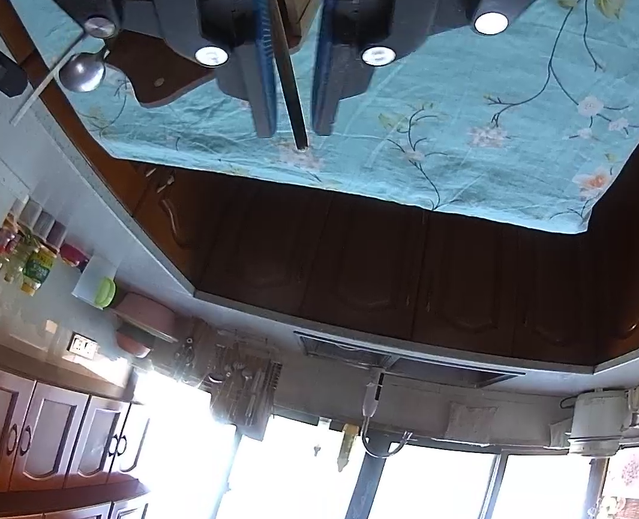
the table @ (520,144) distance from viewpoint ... 349 mm.
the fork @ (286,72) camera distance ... 118 mm.
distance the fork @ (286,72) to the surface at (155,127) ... 442 mm.
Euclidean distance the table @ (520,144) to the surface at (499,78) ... 92 mm.
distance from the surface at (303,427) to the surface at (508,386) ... 951 mm.
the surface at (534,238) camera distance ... 1213 mm.
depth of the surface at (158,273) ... 1046 mm.
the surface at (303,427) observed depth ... 1660 mm.
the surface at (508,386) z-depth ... 1325 mm.
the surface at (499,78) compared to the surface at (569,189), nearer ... The surface at (499,78).
